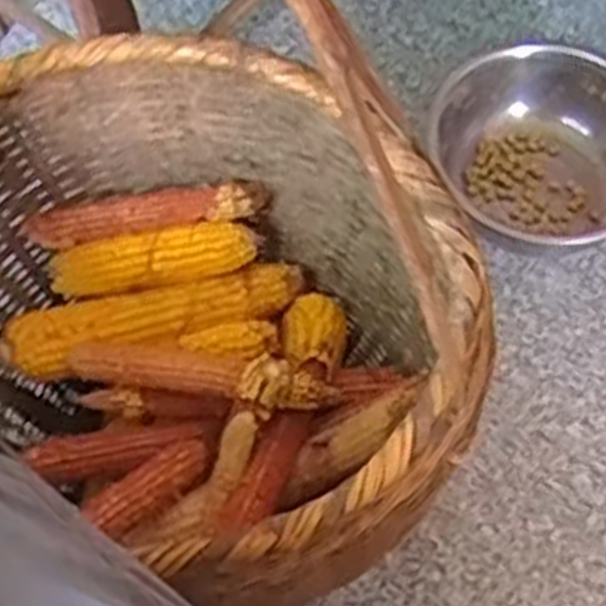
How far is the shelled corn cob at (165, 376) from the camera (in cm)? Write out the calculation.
Edge pixels: (70, 355), (287, 385)
True size ≈ 16.2 cm
Apparent size = √((287 - 70)² + (385 - 355)²) = 219 px
Focal length ≈ 1050 px
Depth = focal length × true size / apparent size = 1050 × 16.2 / 219 = 77.7 cm
